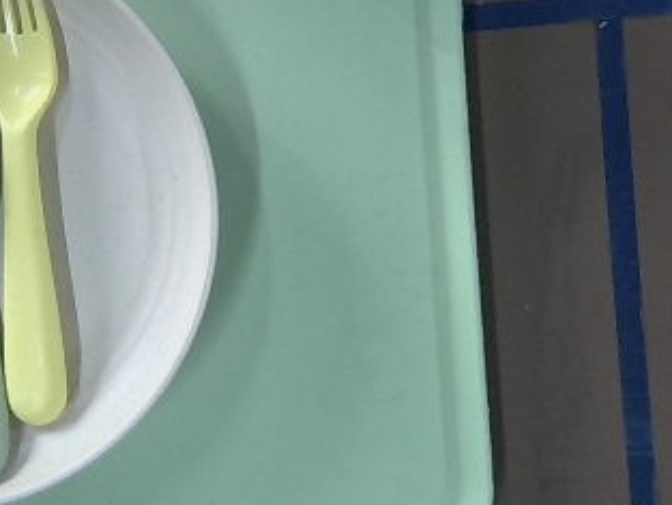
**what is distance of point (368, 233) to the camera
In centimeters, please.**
Estimated at 35.9 centimeters.

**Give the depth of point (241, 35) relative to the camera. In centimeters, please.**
35.1 centimeters from the camera.

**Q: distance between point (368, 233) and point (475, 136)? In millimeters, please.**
My estimate is 52 millimeters.

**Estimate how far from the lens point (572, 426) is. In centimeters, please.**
Depth: 37.0 centimeters.

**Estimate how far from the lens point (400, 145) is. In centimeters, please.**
The depth is 35.6 centimeters.

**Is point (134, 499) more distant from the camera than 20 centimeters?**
yes

